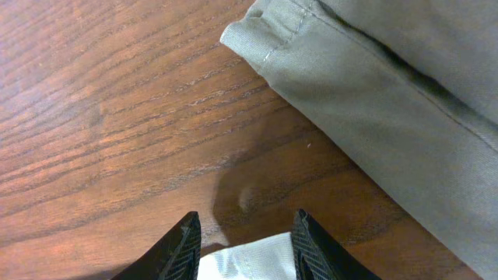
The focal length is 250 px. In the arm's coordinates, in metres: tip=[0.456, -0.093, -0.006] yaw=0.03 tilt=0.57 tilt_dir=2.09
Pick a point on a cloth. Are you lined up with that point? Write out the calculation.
Cloth: at (415, 135)
Going straight down, the gripper lands at: (251, 226)
Error right in the picture ≈ 0.058 m
Error up in the picture ≈ 0.035 m
Picture right, in the arm's axes = (cos(yaw), sin(yaw)) = (cos(0.03), sin(0.03)) = (1.000, 0.030)
Picture up, in the arm's axes = (-sin(yaw), cos(yaw)) = (-0.030, 1.000)
Move = error right × picture right + error up × picture up = 0.058 × (1.000, 0.030) + 0.035 × (-0.030, 1.000) = (0.057, 0.037) m
Goal = tip + move = (0.456, -0.093) + (0.057, 0.037) = (0.513, -0.056) m
Length of the move = √(0.057² + 0.037²) = 0.068 m
Lined up (within 0.02 m)? 0.068 ≥ 0.02, so no
